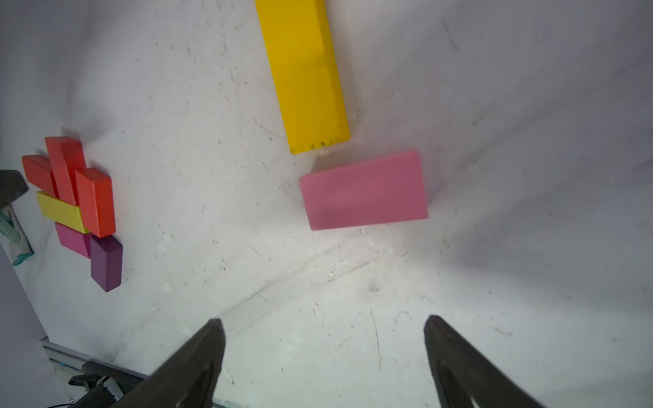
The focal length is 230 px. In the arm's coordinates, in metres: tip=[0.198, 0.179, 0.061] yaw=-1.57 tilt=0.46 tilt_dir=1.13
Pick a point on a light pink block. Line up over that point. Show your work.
Light pink block: pixel (366, 190)
Where the gripper would land: (358, 266)
Gap right in the image ≈ 0.006 m
Gap up in the image ≈ 0.049 m
Image right, in the arm's axes = (cos(yaw), sin(yaw)) = (cos(-1.57), sin(-1.57)) = (0.001, -1.000)
Image up, in the arm's axes = (-sin(yaw), cos(yaw)) = (1.000, 0.001)
Move = gap right × image right + gap up × image up = 0.006 × (0.001, -1.000) + 0.049 × (1.000, 0.001) = (0.049, -0.006) m
New position = tip + move = (0.198, 0.179) + (0.049, -0.006) = (0.247, 0.173) m
Distance to move = √(0.049² + (-0.006)²) = 0.049 m
Lined up already (within 0.02 m)? 0.049 ≥ 0.02, so no
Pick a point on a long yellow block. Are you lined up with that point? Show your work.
Long yellow block: pixel (305, 74)
Where the gripper would land: (358, 266)
Gap right in the image ≈ -0.025 m
Gap up in the image ≈ 0.099 m
Image right, in the arm's axes = (cos(yaw), sin(yaw)) = (cos(-1.57), sin(-1.57)) = (0.001, -1.000)
Image up, in the arm's axes = (-sin(yaw), cos(yaw)) = (1.000, 0.001)
Move = gap right × image right + gap up × image up = -0.025 × (0.001, -1.000) + 0.099 × (1.000, 0.001) = (0.099, 0.025) m
New position = tip + move = (0.198, 0.179) + (0.099, 0.025) = (0.297, 0.204) m
Distance to move = √(0.099² + 0.025²) = 0.102 m
Lined up (within 0.02 m)? 0.102 ≥ 0.02, so no
